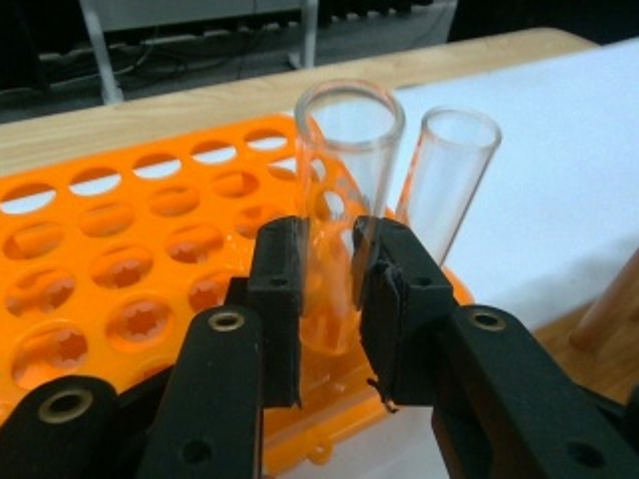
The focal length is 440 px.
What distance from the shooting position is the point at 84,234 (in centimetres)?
13.2

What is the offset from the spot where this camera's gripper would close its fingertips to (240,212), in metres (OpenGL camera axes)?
(-0.028, 0.017, -0.031)

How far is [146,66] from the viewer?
1711 mm

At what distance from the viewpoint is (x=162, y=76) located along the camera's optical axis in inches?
65.67

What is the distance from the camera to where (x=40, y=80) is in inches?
49.62

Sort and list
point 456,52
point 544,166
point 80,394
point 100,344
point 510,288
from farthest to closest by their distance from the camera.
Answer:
point 456,52, point 544,166, point 510,288, point 100,344, point 80,394

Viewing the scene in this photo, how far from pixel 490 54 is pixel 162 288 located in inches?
16.90

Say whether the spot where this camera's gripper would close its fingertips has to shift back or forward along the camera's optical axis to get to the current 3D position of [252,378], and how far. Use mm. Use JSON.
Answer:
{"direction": "back", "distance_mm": 55}

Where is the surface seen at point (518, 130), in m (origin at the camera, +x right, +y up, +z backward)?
(0.130, 0.072, -0.294)

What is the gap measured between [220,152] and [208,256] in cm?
5.9

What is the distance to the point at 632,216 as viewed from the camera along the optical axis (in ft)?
0.779

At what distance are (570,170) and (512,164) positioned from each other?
3.3 cm

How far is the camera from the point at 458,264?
203 millimetres

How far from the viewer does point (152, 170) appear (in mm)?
161

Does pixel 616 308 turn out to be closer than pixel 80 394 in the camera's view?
No

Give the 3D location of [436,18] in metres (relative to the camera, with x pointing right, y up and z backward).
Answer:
(0.603, 1.149, -2.296)

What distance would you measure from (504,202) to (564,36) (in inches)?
13.95

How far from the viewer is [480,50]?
1.452 ft

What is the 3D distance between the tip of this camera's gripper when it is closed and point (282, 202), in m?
0.044

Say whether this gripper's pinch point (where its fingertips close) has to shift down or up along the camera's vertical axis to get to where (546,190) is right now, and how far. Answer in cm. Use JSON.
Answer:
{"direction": "up", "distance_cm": 3.5}

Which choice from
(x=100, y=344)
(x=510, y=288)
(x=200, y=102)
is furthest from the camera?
(x=200, y=102)

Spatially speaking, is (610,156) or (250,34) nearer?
(610,156)

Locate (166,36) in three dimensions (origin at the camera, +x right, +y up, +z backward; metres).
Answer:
(-0.677, 0.896, -1.868)

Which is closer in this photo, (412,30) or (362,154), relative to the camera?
(362,154)

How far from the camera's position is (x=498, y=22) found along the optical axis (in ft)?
4.057

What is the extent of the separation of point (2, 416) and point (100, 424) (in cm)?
5.8

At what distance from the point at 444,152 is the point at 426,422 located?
0.106 m
